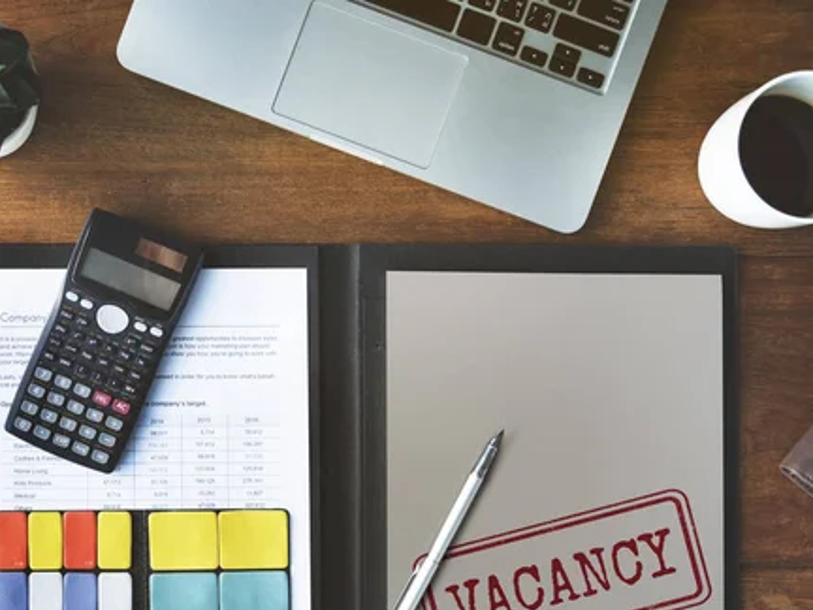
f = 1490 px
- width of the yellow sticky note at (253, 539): 0.04m.
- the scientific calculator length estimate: 0.15m.
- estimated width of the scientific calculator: 0.07m.
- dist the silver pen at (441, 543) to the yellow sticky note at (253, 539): 0.12m.
